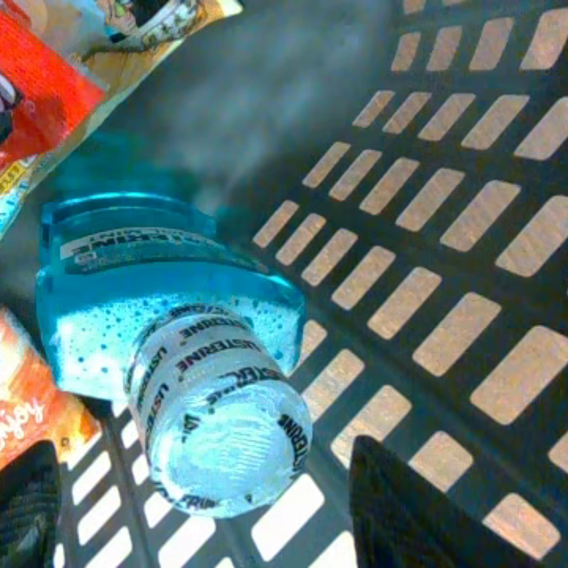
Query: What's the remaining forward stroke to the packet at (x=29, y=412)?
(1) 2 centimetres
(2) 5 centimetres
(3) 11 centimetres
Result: (3)
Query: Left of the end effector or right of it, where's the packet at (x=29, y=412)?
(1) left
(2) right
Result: (1)
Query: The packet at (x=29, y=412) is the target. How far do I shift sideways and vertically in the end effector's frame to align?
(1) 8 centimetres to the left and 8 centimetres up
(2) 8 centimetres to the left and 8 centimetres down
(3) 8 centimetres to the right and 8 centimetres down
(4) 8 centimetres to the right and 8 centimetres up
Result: (2)
